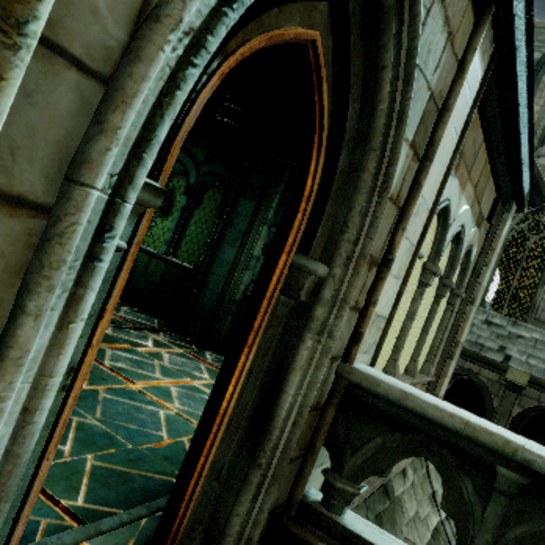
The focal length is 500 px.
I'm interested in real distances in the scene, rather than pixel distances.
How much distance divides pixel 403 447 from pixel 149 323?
676 cm

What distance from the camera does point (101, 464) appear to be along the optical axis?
388cm

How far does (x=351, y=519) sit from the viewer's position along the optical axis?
10.7ft

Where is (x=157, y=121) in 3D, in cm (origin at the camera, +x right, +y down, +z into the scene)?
(-31, -42, 145)

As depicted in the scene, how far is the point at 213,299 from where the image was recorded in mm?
9047

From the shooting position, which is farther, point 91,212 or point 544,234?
point 544,234

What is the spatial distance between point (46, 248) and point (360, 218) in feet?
6.31

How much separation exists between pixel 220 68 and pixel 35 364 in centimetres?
113

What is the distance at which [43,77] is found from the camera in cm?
115

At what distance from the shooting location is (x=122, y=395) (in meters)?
5.56

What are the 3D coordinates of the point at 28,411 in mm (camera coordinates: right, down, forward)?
(-647, 376, 1450)

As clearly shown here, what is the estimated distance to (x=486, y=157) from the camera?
5341mm

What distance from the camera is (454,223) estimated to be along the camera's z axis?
505 centimetres

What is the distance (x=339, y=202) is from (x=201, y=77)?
50.0 inches

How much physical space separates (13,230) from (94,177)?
21 centimetres

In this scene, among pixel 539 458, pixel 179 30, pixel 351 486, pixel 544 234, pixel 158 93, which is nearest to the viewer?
pixel 179 30

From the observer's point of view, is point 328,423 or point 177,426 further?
point 177,426

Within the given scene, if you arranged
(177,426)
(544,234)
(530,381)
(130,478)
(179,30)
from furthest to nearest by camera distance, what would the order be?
(544,234) > (530,381) > (177,426) > (130,478) > (179,30)

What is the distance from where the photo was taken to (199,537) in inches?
111

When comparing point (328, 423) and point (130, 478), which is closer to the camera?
point (328, 423)

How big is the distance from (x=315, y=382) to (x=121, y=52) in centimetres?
213

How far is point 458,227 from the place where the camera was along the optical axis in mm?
5239

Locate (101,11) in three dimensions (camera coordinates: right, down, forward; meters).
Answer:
(-0.38, -0.59, 1.20)
